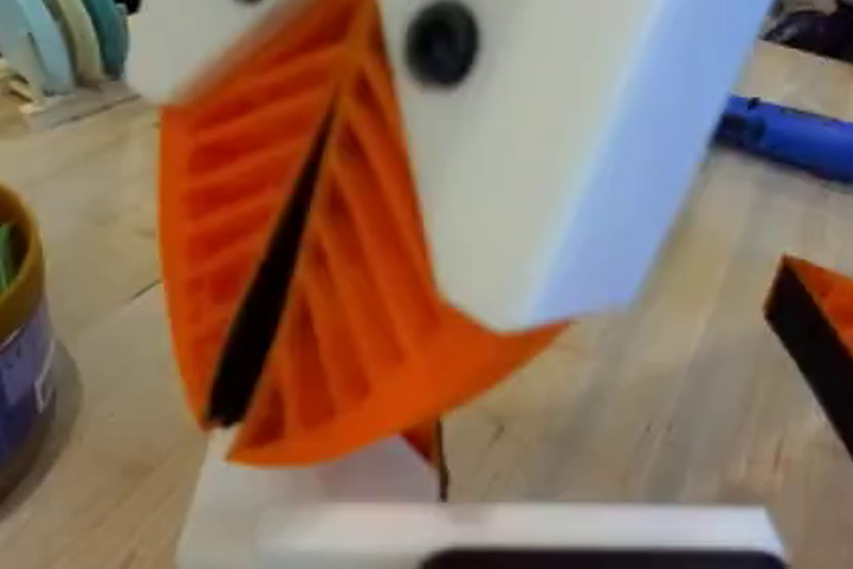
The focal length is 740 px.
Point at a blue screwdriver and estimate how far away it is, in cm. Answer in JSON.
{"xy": [837, 150], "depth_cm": 59.4}
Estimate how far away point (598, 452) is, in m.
0.357
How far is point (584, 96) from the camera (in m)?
0.087
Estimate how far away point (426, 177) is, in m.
0.102
